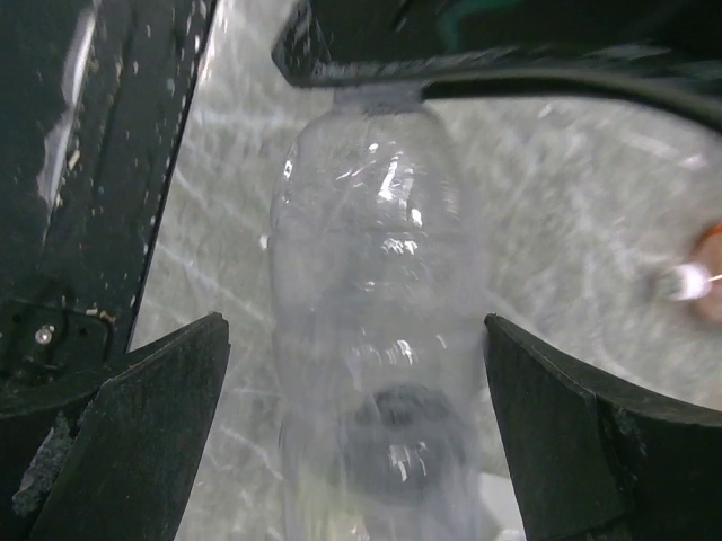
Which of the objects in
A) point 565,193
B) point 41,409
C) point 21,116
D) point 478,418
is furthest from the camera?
point 478,418

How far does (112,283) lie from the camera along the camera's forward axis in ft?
1.001

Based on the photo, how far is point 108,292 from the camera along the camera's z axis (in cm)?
30.6

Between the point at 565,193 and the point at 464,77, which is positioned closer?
the point at 464,77

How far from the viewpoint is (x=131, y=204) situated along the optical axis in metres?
0.298

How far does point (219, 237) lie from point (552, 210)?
268mm

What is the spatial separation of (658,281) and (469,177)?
0.712 feet

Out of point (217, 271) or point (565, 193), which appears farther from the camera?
point (565, 193)

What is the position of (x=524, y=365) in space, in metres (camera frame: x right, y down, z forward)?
(0.038, 0.024, 0.108)

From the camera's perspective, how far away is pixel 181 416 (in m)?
0.113

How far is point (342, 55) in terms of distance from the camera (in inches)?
4.03

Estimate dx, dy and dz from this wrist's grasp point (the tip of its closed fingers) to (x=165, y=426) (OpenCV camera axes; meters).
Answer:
(-0.043, 0.019, -0.044)

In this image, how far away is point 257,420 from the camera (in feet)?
1.149

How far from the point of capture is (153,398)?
0.100 m

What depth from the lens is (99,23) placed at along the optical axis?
0.896 feet

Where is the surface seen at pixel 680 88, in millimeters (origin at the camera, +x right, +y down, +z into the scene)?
(44, -26, 62)

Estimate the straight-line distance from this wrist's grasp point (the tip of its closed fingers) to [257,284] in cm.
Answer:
19.6

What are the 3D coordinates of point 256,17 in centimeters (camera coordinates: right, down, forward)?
(-7.5, -16.8, 29.4)

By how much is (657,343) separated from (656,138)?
193 millimetres

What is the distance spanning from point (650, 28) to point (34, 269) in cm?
34.9

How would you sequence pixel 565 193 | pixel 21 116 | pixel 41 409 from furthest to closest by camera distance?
1. pixel 565 193
2. pixel 21 116
3. pixel 41 409

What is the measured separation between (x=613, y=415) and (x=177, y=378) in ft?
0.316

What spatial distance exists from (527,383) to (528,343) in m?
0.011

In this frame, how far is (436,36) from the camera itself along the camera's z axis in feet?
0.287

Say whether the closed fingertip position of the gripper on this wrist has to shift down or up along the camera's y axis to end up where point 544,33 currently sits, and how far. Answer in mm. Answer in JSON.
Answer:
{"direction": "up", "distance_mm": 58}

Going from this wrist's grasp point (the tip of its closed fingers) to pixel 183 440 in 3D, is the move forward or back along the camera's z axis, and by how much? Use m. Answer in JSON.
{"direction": "back", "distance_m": 0.035}
